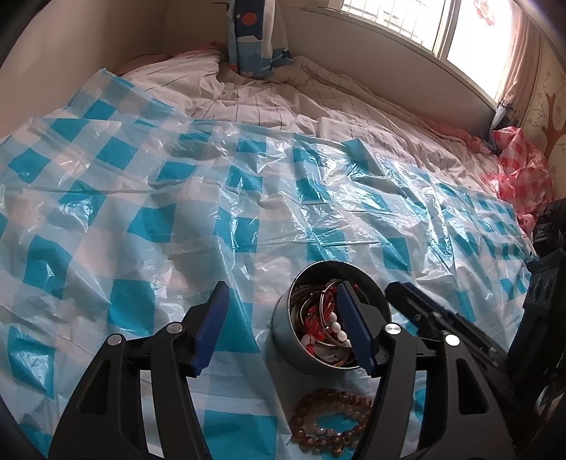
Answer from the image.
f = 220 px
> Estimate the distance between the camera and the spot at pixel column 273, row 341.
~17.5 cm
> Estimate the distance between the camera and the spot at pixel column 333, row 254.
~25.5 cm
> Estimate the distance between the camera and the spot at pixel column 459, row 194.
~48.9 cm
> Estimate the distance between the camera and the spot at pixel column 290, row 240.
~25.1 cm
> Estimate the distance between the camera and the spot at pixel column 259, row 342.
~16.9 cm
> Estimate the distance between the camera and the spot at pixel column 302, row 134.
~47.5 cm
